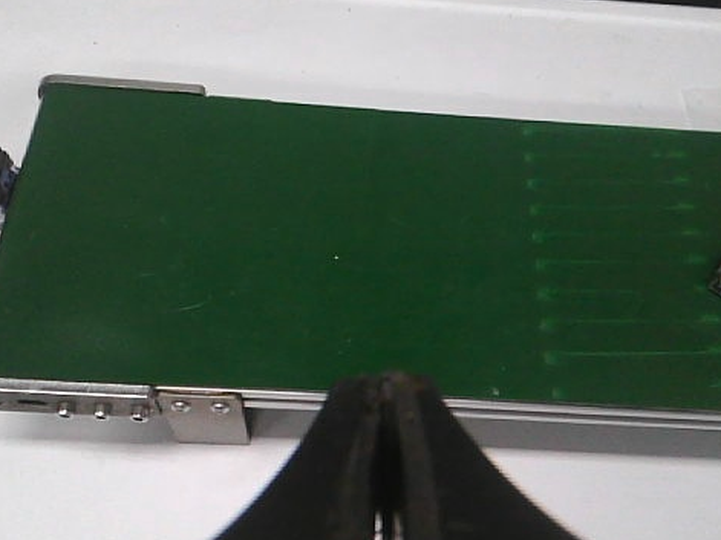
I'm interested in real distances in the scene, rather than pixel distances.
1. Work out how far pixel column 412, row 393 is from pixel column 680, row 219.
roughly 0.293 meters
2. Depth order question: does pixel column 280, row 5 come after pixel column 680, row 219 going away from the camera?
yes
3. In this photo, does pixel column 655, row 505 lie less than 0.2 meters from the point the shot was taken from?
no
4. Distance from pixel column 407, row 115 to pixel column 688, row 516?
The distance is about 0.235 meters.
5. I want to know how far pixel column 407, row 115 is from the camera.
Estimated at 0.373 meters.
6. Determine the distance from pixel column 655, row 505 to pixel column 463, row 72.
They're about 0.276 meters apart.
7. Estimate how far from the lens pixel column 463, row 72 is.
I'd say 0.479 meters.
